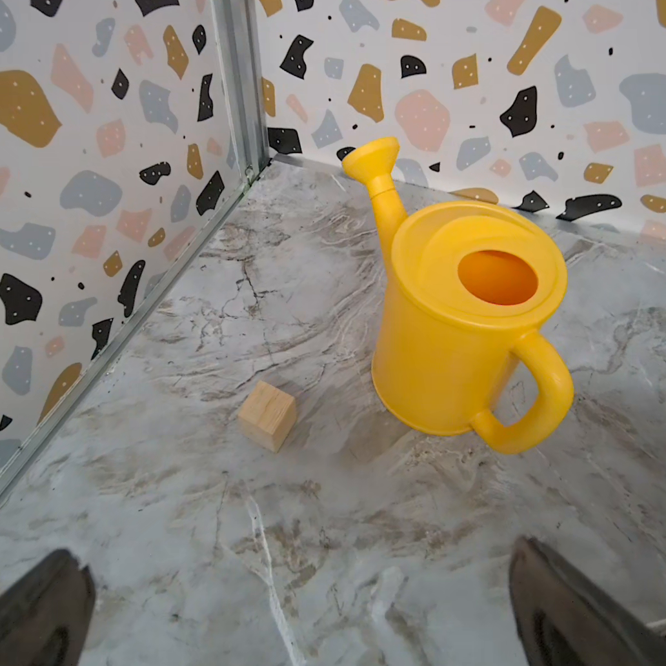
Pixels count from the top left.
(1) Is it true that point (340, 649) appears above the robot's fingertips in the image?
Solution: No.
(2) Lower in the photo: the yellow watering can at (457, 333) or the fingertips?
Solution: The fingertips.
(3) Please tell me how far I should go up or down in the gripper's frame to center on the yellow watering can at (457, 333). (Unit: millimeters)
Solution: Down by 21 mm.
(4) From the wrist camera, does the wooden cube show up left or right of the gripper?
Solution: Left.
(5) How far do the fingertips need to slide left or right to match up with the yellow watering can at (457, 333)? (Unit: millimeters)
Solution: Right by 84 mm.
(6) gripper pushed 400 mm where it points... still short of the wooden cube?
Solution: No.
